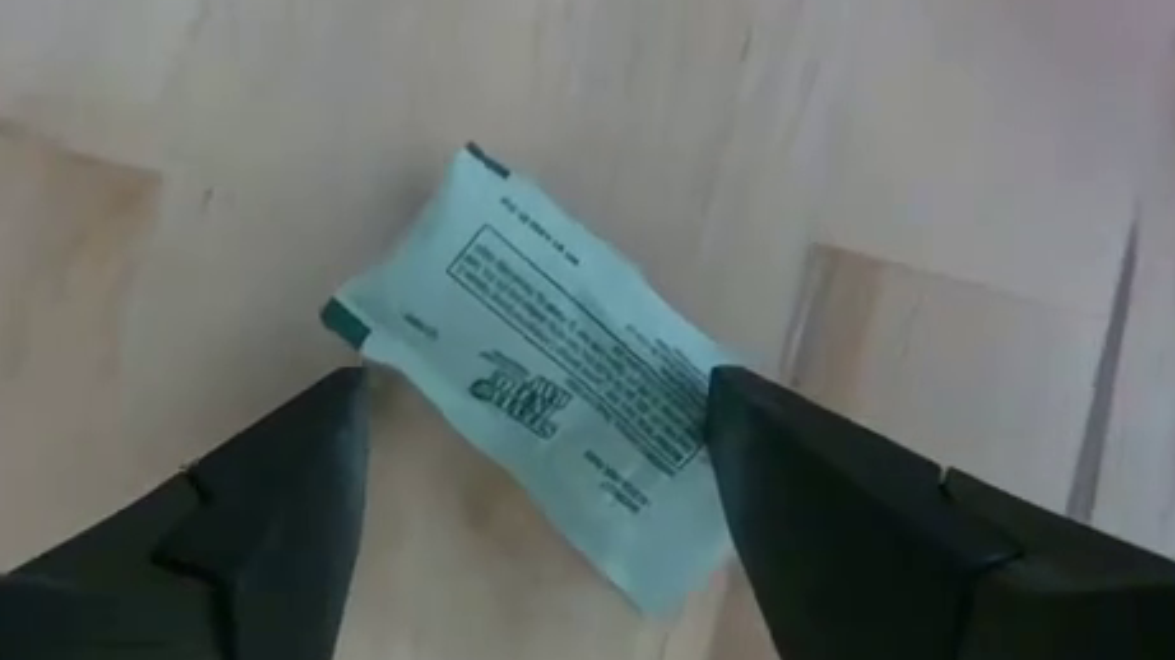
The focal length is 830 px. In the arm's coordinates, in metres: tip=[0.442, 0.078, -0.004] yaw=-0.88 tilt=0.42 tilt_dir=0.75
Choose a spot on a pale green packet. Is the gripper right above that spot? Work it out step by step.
Pale green packet: pixel (503, 309)
Going straight down, the gripper lands at: (558, 411)
Gap right in the image ≈ -0.008 m
Gap up in the image ≈ 0.013 m
Image right, in the arm's axes = (cos(yaw), sin(yaw)) = (cos(-0.88), sin(-0.88)) = (0.637, -0.771)
Image up, in the arm's axes = (-sin(yaw), cos(yaw)) = (0.771, 0.637)
Move = gap right × image right + gap up × image up = -0.008 × (0.637, -0.771) + 0.013 × (0.771, 0.637) = (0.005, 0.014) m
New position = tip + move = (0.442, 0.078) + (0.005, 0.014) = (0.447, 0.092) m
Length of the move = √(0.005² + 0.014²) = 0.015 m
Lined up (within 0.02 m)? 0.015 < 0.02, so yes
